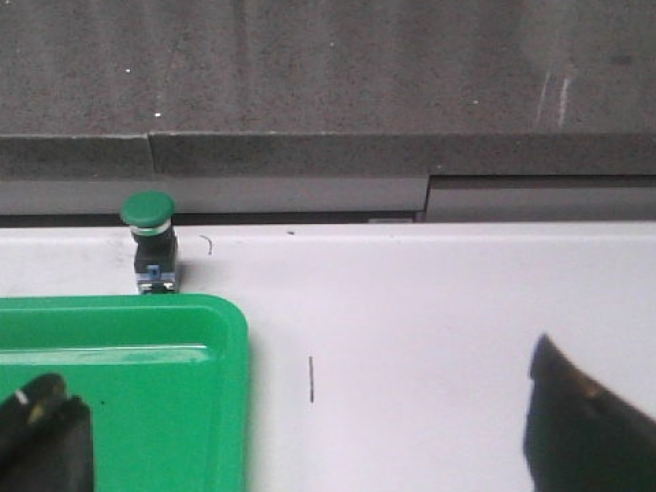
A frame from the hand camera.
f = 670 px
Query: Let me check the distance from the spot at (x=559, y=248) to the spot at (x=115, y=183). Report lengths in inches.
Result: About 14.6 inches.
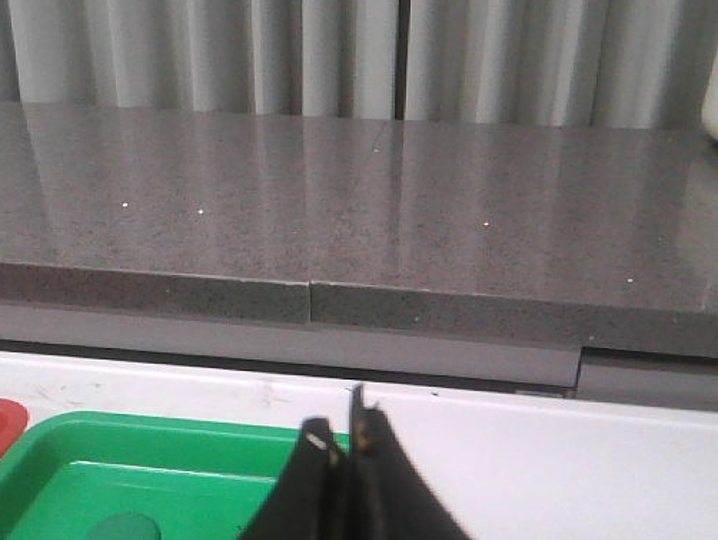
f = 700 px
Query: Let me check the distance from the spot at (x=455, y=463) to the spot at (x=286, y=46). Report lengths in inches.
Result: About 31.9 inches.
